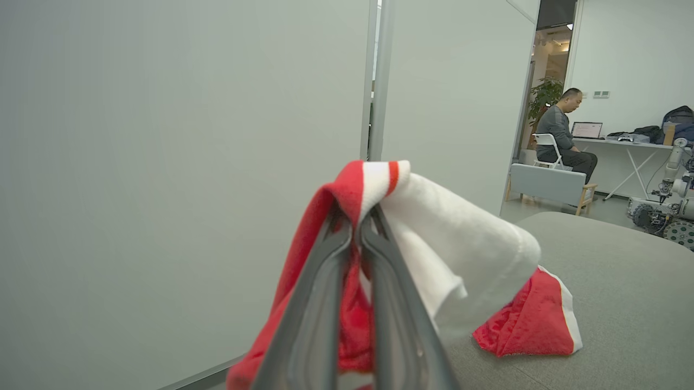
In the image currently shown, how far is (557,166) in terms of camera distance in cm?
286.5

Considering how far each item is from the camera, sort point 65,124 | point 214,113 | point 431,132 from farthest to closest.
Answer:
point 431,132, point 214,113, point 65,124

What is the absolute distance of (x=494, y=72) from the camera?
1.08 meters

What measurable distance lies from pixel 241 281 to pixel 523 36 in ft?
4.80

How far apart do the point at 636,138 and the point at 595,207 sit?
37.35 inches

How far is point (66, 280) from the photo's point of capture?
1.379ft

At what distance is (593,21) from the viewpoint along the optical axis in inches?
126.14

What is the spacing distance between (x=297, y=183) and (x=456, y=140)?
68.2 centimetres

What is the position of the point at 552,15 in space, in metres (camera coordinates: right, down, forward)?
(2.648, -2.202, 3.305)

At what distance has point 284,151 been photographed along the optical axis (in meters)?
0.62

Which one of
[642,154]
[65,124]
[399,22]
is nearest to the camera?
[65,124]

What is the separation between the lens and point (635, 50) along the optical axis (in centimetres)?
291.0

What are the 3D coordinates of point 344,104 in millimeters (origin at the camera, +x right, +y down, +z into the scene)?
(-9, -212, 690)

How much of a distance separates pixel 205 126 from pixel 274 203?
0.732 feet

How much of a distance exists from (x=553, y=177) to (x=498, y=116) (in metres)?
1.69

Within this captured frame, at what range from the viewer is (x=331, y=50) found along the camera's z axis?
0.63 metres

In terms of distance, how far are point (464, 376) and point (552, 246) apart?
51.8cm

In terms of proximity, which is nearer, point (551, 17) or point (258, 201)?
point (258, 201)

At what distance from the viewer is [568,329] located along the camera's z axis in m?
0.39

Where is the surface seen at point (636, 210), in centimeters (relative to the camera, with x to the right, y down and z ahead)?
(261.7, 23.4, 228.8)

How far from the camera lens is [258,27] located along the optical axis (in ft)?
1.70

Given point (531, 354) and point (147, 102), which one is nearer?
point (531, 354)
